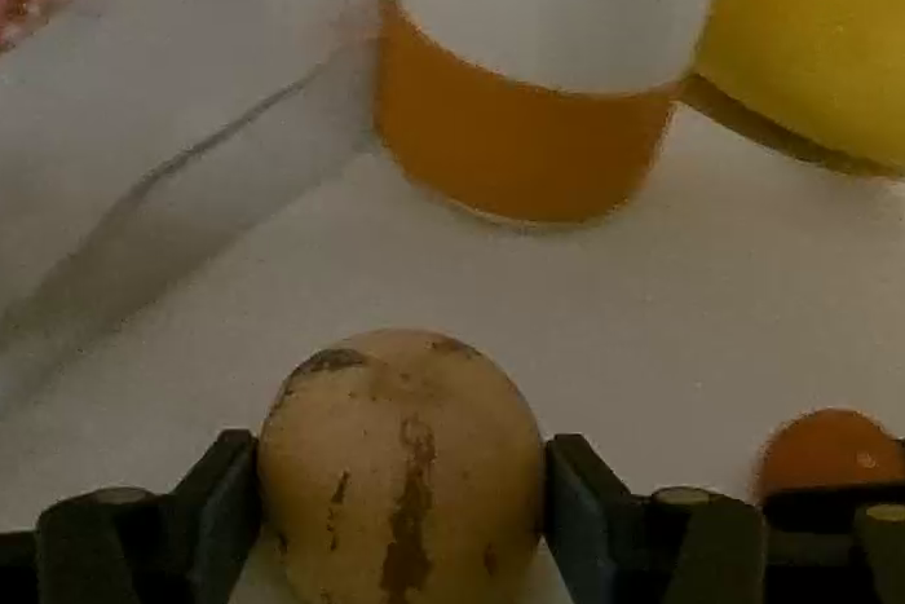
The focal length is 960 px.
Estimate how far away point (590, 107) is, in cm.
21.8
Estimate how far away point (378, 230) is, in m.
0.232
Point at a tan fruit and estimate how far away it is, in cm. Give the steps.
Pixel: (396, 454)
Edge pixels: (261, 488), (542, 488)
Apparent size = 542 − 261 = 281 px
Physical size ≈ 4.3 cm
Depth = focal length × physical size / apparent size = 960 × 4.3 / 281 = 14.7 cm
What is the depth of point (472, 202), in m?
0.238
